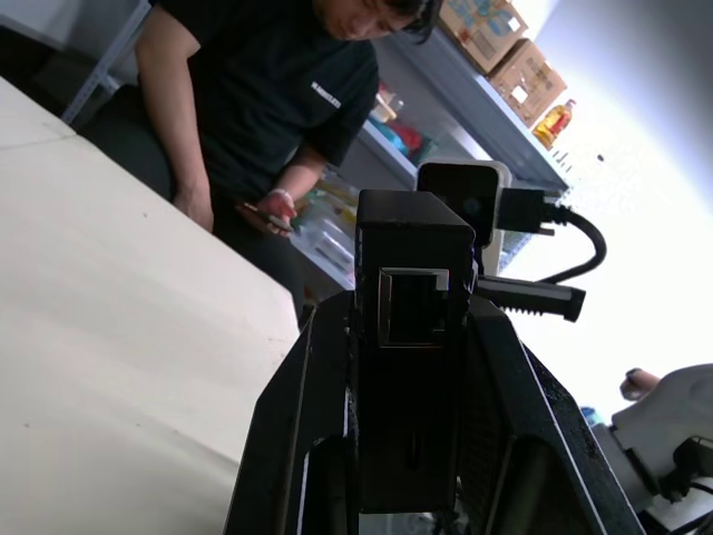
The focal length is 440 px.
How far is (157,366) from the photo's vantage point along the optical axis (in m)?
0.32

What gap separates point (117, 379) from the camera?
10.99 inches

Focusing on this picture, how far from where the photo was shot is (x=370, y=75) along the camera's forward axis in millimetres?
1080

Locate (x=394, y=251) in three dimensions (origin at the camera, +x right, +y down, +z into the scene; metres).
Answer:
(0.007, -0.004, 0.081)

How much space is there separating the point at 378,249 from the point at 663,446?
32.7 cm

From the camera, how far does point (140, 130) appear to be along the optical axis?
2.651ft

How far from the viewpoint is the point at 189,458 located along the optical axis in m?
0.27

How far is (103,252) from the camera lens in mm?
392

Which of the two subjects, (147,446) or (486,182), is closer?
(486,182)

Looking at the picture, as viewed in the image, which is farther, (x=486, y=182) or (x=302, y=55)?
(x=302, y=55)

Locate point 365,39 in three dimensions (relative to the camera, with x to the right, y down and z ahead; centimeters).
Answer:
(1.8, -48.3, 91.3)

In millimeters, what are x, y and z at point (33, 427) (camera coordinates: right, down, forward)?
(-157, 76, 211)

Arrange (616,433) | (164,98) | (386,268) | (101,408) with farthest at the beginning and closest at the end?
1. (164,98)
2. (616,433)
3. (101,408)
4. (386,268)

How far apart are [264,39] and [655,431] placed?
90.5 centimetres

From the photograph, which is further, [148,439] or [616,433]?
[616,433]

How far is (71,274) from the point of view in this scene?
0.33 m

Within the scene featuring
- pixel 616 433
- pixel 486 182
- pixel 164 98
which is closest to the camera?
pixel 486 182

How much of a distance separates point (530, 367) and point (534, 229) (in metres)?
0.15

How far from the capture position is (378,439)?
0.09m

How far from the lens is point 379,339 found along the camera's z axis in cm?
8.2

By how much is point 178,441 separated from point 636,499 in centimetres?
30.8

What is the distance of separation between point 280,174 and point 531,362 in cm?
106.8

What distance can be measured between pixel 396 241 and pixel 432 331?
1.8 cm
